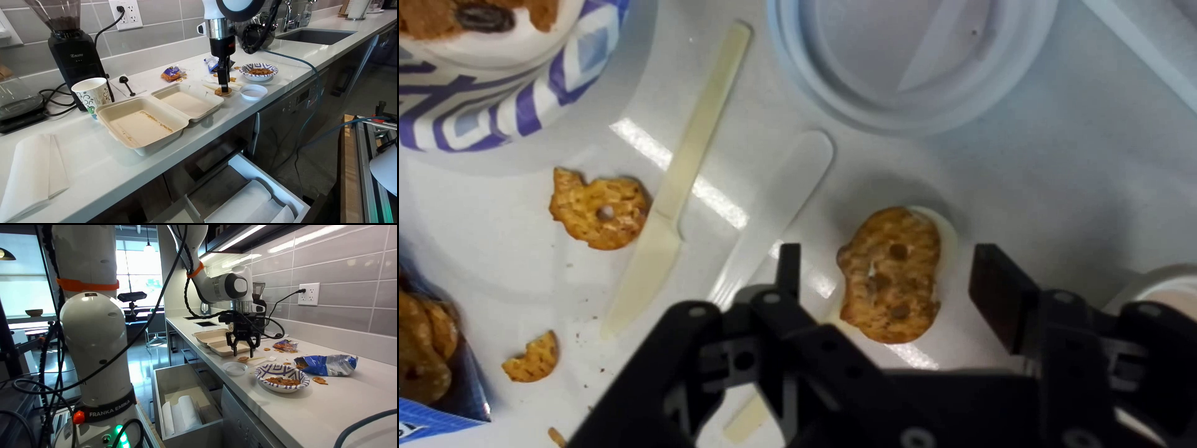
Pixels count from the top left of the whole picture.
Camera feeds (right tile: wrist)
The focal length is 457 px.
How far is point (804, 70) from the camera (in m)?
0.165
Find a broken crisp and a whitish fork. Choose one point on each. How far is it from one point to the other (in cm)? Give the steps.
Broken crisp: pixel (593, 231), depth ≈ 19.1 cm
Whitish fork: pixel (772, 218), depth ≈ 18.9 cm
Gap in the image plane ≈ 7.5 cm
Depth gap = 19.1 − 18.9 = 0.2 cm
Distance = √(gap in the image plane² + depth gap²) = √(7.5² + 0.2²) = 7.5 cm
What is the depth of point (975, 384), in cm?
9.3
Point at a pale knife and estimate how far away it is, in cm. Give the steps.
Position in the image: (680, 181)
Edges: (622, 329), (749, 29)
Size in the image = √((749 − 622)² + (329 − 29)²) = 326 px
Real size ≈ 14.1 cm
Distance = focal length × real size / size in the image = 457 × 14.1 / 326 = 19.8 cm
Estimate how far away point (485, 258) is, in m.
0.204
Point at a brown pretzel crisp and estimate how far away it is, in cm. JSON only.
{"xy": [897, 277], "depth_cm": 18.1}
